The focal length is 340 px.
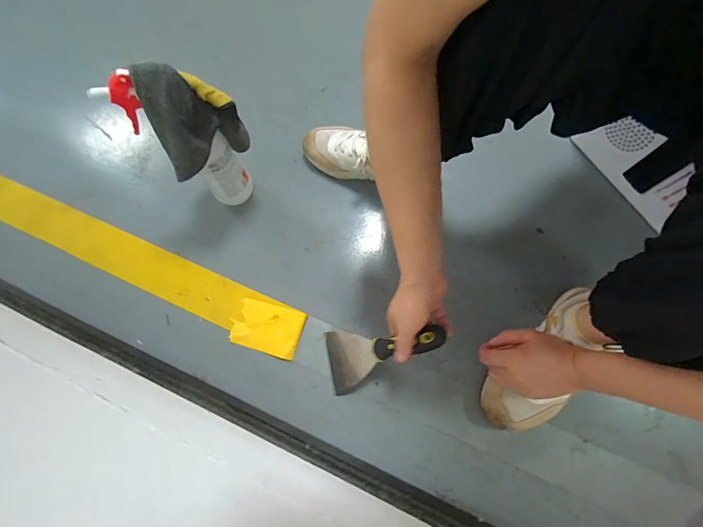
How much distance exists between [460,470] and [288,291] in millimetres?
368

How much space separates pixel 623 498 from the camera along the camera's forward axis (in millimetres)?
470

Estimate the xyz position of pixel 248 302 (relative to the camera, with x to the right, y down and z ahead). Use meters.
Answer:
(-0.173, 0.066, 0.567)

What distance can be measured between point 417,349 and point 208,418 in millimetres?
284

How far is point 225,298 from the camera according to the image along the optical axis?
0.569 meters

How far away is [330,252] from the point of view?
1.937 ft

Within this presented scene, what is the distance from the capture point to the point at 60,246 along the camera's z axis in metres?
0.617

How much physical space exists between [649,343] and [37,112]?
1.145 meters

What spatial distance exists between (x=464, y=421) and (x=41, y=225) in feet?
2.674

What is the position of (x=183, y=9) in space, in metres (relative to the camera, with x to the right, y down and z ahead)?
(-0.334, -0.507, 0.671)

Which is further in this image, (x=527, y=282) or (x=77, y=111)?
(x=77, y=111)

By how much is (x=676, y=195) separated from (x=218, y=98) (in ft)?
2.277

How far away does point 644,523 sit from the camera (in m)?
0.462

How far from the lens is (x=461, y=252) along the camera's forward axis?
60.3 cm

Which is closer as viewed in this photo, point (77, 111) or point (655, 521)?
point (655, 521)

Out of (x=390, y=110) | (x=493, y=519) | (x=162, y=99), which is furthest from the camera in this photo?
(x=493, y=519)

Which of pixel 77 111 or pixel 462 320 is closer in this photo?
pixel 462 320

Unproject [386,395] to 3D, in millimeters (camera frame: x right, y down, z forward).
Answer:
(54, 204, 519)

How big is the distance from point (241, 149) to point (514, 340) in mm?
486

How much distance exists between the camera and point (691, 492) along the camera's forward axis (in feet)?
1.547

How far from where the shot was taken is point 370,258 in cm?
58.1

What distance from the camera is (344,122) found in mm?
696

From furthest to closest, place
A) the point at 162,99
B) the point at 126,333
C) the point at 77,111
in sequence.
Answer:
the point at 77,111, the point at 126,333, the point at 162,99
